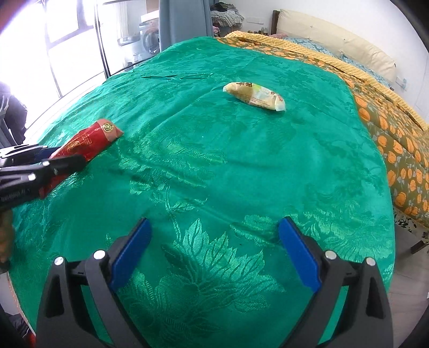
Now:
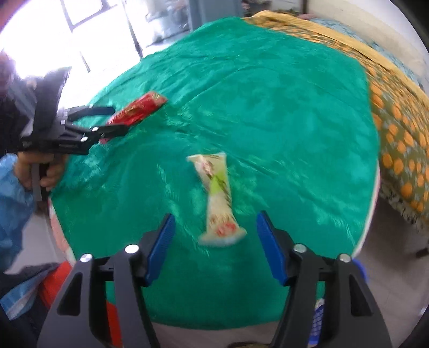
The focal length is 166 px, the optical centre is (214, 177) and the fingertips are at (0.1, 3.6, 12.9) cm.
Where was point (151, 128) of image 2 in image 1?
[98, 173]
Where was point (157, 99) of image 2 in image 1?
[110, 131]
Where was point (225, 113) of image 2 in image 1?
[201, 148]
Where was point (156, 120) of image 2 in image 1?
[106, 162]
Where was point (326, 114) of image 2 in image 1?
[329, 139]
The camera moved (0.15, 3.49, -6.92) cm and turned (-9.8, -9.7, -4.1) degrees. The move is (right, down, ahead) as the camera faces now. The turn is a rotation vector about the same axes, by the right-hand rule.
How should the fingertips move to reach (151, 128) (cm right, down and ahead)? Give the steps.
Same point in image 1: (98, 173)
Lens distortion: too large to triangulate
Depth by eye ≈ 22.2 cm
Right of the camera ≈ -9.3 cm
Down from the camera ≈ -7.1 cm
From the fingertips = (right, down, depth) - fingertips = (-9.3, -7.1, 22.2) - (0.1, 3.6, 12.9) = (-9.4, -10.7, 9.3) cm
Between the fingers? no
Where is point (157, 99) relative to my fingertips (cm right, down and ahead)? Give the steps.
Same point in image 1: (110, 131)
Lens distortion: too large to triangulate
Depth by eye ≈ 23.3 cm
Right of the camera ≈ -9.1 cm
Down from the camera ≈ -12.4 cm
From the fingertips = (right, down, depth) - fingertips = (-9.1, -12.4, 23.3) - (0.1, 3.6, 12.9) = (-9.2, -16.0, 10.4) cm
Between the fingers? no
